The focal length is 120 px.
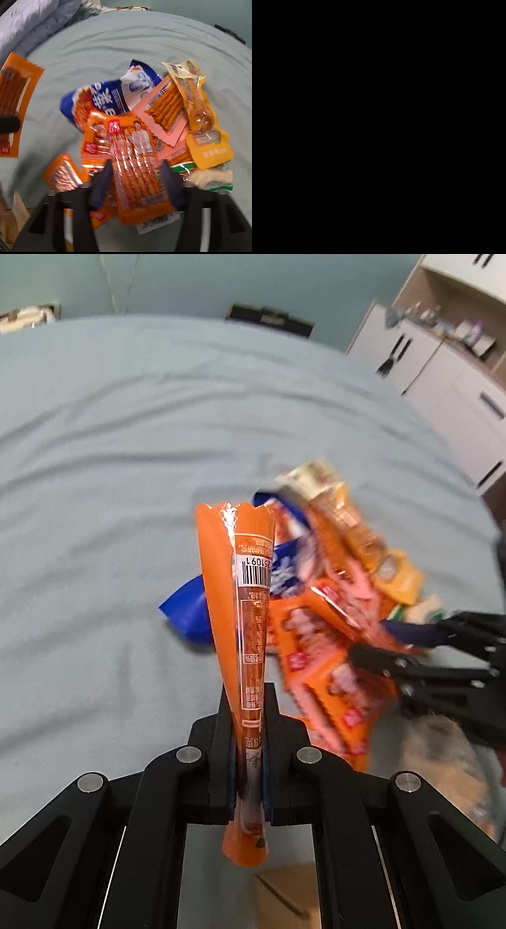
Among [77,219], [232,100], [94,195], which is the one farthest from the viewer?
[232,100]

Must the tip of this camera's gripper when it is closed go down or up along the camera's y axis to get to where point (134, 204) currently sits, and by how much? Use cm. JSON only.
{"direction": "down", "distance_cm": 4.2}

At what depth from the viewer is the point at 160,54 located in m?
0.295

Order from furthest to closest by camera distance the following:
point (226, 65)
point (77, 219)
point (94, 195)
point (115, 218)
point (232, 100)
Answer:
point (226, 65) → point (232, 100) → point (115, 218) → point (94, 195) → point (77, 219)

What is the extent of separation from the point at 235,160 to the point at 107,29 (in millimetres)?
662

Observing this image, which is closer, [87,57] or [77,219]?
[77,219]

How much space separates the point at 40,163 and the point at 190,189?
23.5 centimetres

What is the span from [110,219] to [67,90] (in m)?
0.273

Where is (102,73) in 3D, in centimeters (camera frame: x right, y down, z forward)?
(-5.8, -12.6, 26.6)

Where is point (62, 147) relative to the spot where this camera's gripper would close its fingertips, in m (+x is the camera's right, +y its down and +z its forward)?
(-0.124, -0.005, 0.059)

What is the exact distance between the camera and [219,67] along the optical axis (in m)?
0.271

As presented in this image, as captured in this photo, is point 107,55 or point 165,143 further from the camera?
point 107,55

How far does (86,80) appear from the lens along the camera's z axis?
26.2 centimetres

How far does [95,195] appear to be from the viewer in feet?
0.247

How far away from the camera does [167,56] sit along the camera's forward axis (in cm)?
28.8

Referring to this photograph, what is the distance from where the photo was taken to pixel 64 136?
196 mm

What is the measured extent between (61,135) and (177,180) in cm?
20.0

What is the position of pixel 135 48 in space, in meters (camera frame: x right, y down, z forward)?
(0.023, -0.240, 0.316)

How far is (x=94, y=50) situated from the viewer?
32.9cm

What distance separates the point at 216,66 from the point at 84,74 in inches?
15.81

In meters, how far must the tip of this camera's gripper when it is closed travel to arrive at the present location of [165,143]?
0.054

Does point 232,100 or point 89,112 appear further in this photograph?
point 232,100

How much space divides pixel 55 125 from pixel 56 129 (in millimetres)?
10

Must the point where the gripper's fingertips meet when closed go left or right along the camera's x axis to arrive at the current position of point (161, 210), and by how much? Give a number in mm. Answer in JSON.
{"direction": "right", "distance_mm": 25}

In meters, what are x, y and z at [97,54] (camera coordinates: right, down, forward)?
(-0.091, -0.219, 0.314)

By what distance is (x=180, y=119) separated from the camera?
0.541 feet

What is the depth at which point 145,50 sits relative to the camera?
0.308 meters
